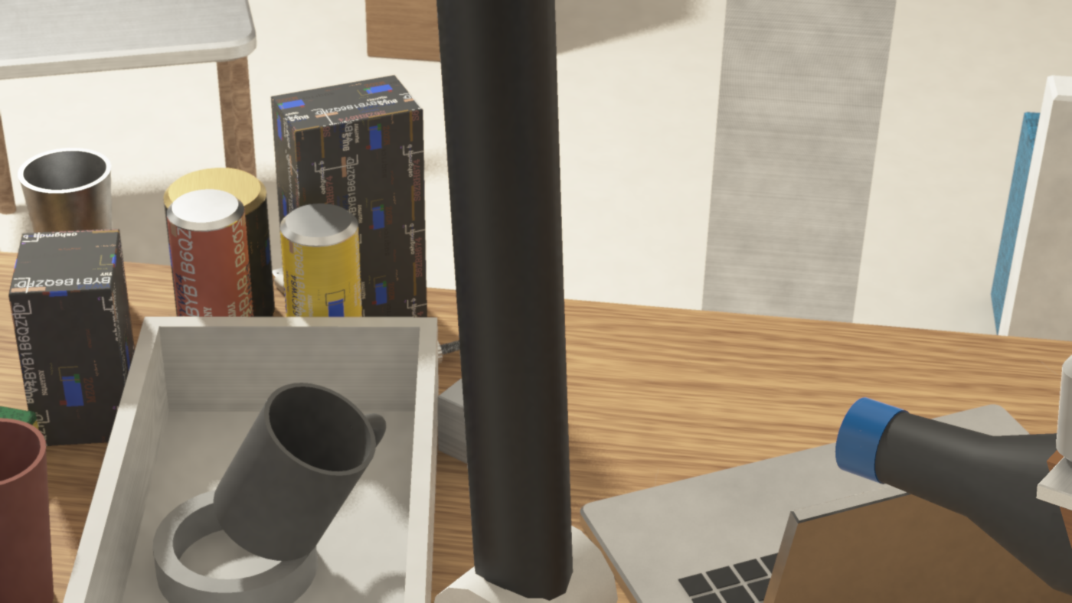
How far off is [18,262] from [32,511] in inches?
8.52

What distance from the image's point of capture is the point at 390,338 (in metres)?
1.24

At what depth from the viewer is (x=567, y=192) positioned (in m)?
3.14

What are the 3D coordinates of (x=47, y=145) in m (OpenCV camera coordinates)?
(-0.874, -0.280, 3.246)

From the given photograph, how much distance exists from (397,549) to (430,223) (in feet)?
6.26

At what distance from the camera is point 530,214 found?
765 mm

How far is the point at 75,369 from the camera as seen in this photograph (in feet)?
3.97

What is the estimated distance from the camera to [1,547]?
1055mm

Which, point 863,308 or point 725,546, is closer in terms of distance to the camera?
point 725,546

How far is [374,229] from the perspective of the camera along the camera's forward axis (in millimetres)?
1308

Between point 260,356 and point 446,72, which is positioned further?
point 260,356

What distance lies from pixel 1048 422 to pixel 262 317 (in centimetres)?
55.7

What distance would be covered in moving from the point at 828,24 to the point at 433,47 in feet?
5.00

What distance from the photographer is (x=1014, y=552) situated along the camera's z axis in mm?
654

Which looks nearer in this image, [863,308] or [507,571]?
[507,571]

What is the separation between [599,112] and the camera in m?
3.39

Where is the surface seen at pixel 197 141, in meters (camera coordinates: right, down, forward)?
(-0.610, -0.289, 3.268)
